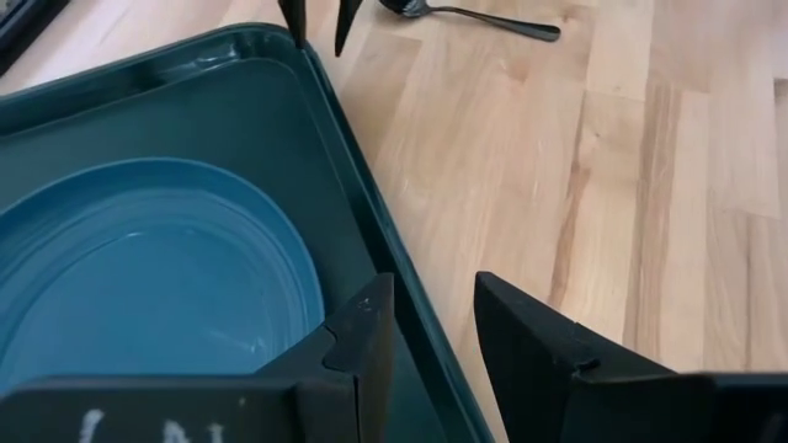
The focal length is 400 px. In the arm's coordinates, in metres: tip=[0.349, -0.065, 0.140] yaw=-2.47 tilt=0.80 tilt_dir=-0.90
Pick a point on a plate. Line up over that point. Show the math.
Plate: at (160, 283)
Where the gripper would land: (414, 361)
Offset right in the picture: about -0.166 m
Offset up in the picture: about 0.047 m
Picture right, in the arm's axes = (cos(yaw), sin(yaw)) = (cos(-2.47), sin(-2.47)) = (-0.783, -0.622)
Picture up, in the arm's axes = (-sin(yaw), cos(yaw)) = (0.622, -0.783)
Move = offset right * picture right + offset up * picture up = -0.166 * (-0.783, -0.622) + 0.047 * (0.622, -0.783) = (0.159, 0.066) m
New position = tip + move = (0.349, -0.065) + (0.159, 0.066) = (0.508, 0.001) m
Length of the move = sqrt(0.159^2 + 0.066^2) = 0.172 m
Lined up before the move (within 0.02 m)? 0.172 >= 0.02, so no
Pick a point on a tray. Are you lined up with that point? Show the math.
Tray: at (219, 100)
Where the gripper would land: (414, 361)
Offset right in the picture: about -0.159 m
Offset up in the picture: about 0.207 m
Picture right, in the arm's axes = (cos(yaw), sin(yaw)) = (cos(-2.47), sin(-2.47)) = (-0.783, -0.622)
Picture up, in the arm's axes = (-sin(yaw), cos(yaw)) = (0.622, -0.783)
Move = offset right * picture right + offset up * picture up = -0.159 * (-0.783, -0.622) + 0.207 * (0.622, -0.783) = (0.253, -0.063) m
New position = tip + move = (0.349, -0.065) + (0.253, -0.063) = (0.602, -0.128) m
Length of the move = sqrt(0.253^2 + (-0.063)^2) = 0.261 m
Lined up (within 0.02 m)? 0.261 >= 0.02, so no
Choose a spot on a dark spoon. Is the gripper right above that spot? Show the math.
Dark spoon: at (539, 31)
Where the gripper would land: (414, 361)
Offset right in the picture: about 0.119 m
Offset up in the picture: about 0.283 m
Picture right, in the arm's axes = (cos(yaw), sin(yaw)) = (cos(-2.47), sin(-2.47)) = (-0.783, -0.622)
Picture up, in the arm's axes = (-sin(yaw), cos(yaw)) = (0.622, -0.783)
Move = offset right * picture right + offset up * picture up = 0.119 * (-0.783, -0.622) + 0.283 * (0.622, -0.783) = (0.083, -0.296) m
New position = tip + move = (0.349, -0.065) + (0.083, -0.296) = (0.432, -0.361) m
Length of the move = sqrt(0.083^2 + (-0.296)^2) = 0.307 m
Lined up (within 0.02 m)? 0.307 >= 0.02, so no
